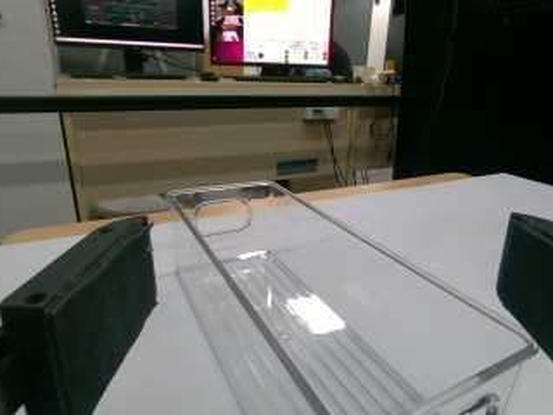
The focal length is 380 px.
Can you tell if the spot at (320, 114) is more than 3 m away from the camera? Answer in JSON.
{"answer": false}
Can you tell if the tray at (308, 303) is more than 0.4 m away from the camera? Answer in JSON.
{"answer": false}
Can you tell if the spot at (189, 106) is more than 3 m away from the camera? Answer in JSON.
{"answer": false}
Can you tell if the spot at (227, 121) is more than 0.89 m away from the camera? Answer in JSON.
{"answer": true}
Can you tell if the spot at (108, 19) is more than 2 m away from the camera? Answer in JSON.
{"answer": false}
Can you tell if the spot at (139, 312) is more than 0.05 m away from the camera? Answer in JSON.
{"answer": true}
